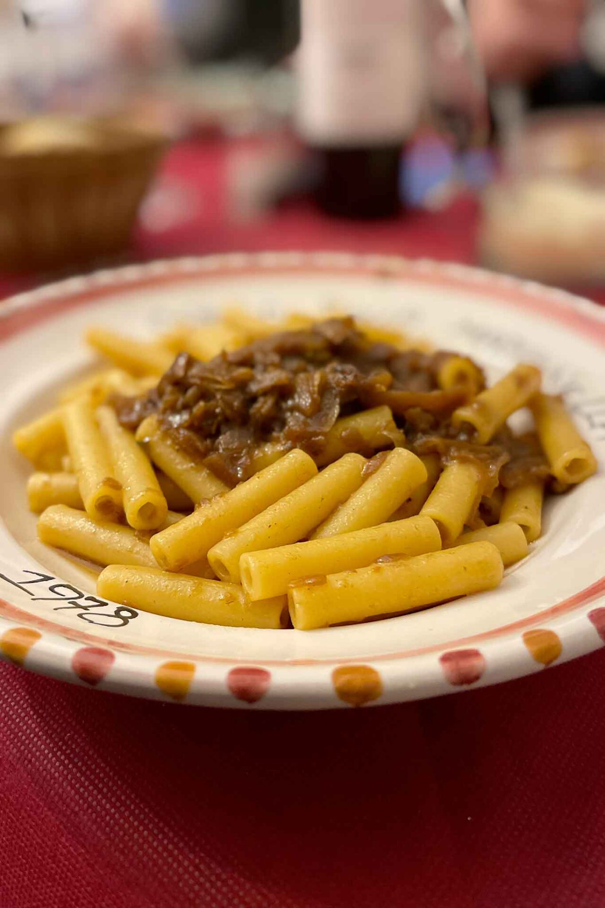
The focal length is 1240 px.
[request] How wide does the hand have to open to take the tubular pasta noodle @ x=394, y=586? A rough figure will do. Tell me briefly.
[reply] 12 millimetres, roughly.
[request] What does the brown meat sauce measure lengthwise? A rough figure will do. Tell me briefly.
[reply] It measures roughly 121 millimetres.
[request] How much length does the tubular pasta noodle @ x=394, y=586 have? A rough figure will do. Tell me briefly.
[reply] close to 52 millimetres
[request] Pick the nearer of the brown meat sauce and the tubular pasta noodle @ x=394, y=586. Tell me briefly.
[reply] the tubular pasta noodle
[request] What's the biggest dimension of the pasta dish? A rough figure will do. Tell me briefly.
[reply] Maybe 155 millimetres.
